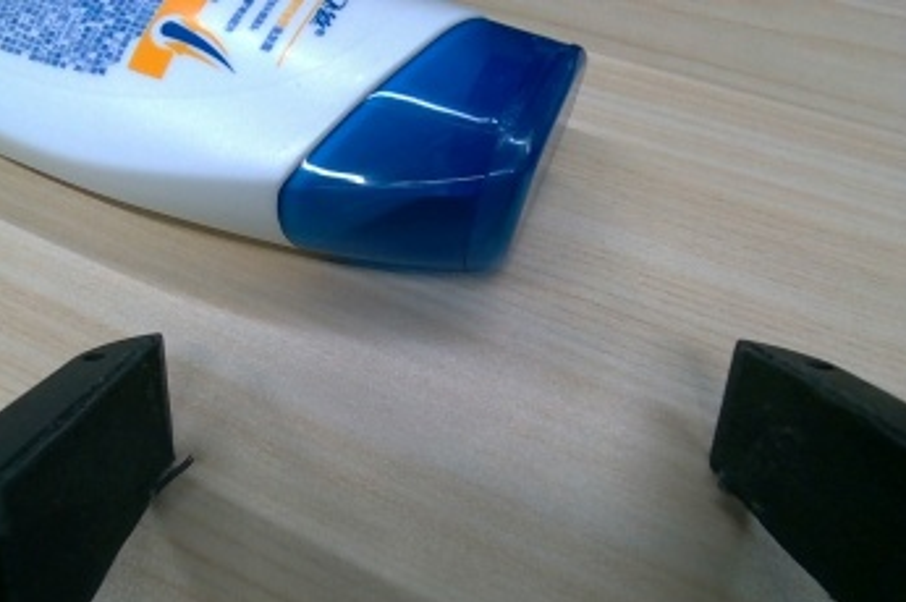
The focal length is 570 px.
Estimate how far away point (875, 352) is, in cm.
10.6
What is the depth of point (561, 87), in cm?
9.3
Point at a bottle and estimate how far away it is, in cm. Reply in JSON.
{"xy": [328, 126], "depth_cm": 9.2}
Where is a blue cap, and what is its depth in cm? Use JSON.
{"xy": [407, 192], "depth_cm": 9.1}
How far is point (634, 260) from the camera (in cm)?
11.6
